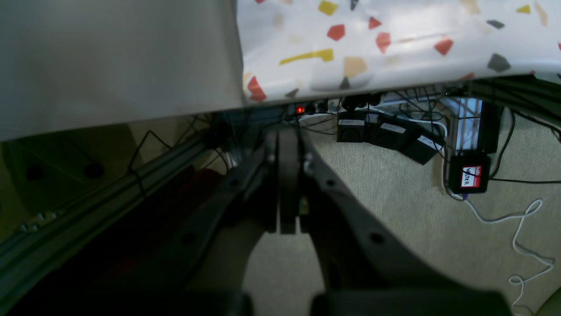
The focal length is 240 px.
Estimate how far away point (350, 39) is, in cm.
12.7
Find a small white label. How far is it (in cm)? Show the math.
Position in the image: (396, 128)
Edge pixels: (381, 125), (404, 131)
Size in the image = √((404 − 381)² + (131 − 125)²) = 24 px
Actual size ≈ 7.8 cm
Depth = focal length × actual size ÷ size in the image = 240 × 7.8 ÷ 24 = 78.0 cm
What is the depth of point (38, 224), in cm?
36.1
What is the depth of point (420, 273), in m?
0.052
